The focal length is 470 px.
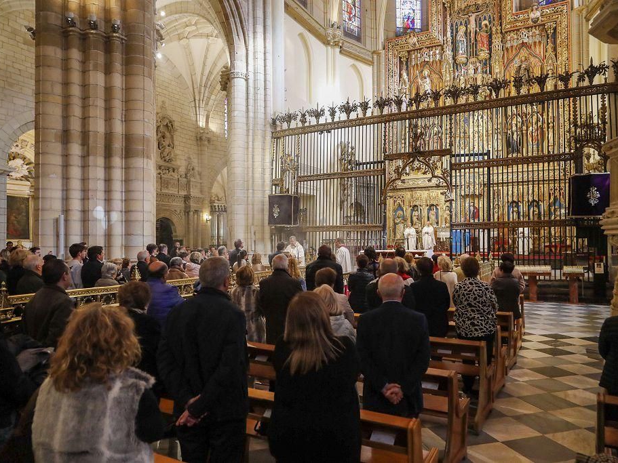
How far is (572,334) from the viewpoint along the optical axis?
8020mm

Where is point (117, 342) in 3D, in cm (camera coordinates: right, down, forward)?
(-71, 41, 174)

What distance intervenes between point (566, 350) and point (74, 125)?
1044 cm

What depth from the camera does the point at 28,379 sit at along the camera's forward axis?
2.25 metres

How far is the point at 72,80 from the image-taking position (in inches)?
404

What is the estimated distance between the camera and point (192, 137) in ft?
81.0

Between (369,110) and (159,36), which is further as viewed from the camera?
(369,110)

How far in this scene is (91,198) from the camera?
1031 centimetres

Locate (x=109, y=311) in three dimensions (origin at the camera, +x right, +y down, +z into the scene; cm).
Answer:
(-78, 31, 183)

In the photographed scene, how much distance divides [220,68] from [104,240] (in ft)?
55.8

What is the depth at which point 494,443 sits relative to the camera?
3959mm

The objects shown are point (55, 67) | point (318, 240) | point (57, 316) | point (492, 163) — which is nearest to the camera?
point (57, 316)

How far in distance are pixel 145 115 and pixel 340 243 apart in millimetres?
6084

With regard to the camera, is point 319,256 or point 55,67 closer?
point 319,256

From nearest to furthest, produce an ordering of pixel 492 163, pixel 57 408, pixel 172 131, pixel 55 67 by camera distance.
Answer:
pixel 57 408 < pixel 55 67 < pixel 492 163 < pixel 172 131

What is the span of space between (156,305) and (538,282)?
11418 mm

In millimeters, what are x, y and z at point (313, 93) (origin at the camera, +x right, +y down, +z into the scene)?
(206, -6775, 22876)

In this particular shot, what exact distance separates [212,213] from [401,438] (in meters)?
23.8

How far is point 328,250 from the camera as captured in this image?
6382 mm

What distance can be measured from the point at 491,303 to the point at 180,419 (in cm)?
342

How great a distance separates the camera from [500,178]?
18976 mm

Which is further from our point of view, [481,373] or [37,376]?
[481,373]

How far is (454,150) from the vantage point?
611 inches
